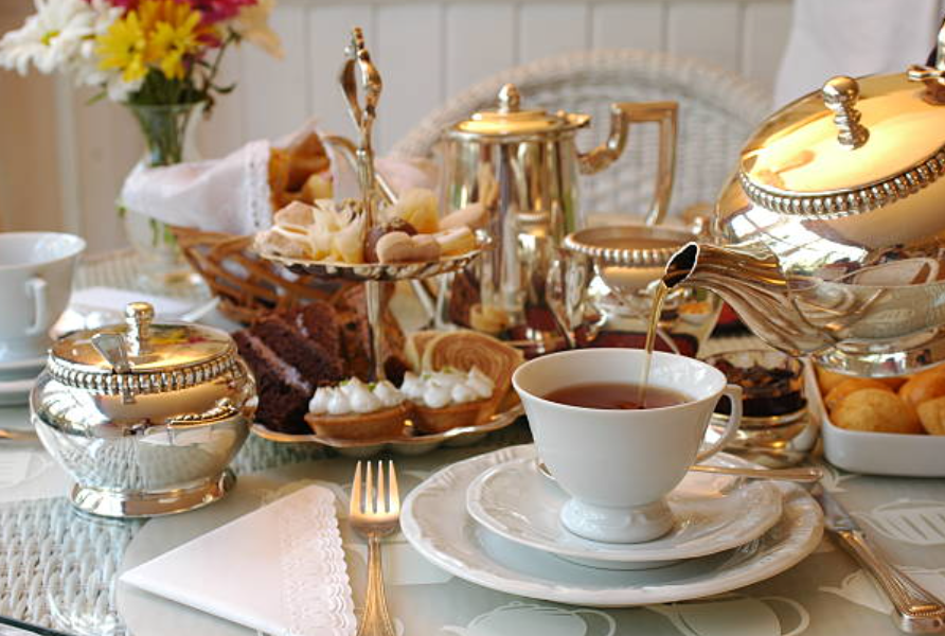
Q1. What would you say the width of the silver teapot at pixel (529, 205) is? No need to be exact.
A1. 16 cm

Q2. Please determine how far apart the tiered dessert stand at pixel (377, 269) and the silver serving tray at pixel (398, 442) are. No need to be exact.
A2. 10 cm

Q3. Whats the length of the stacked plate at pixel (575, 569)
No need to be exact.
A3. 22 cm

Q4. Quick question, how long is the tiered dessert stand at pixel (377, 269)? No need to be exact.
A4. 26 cm

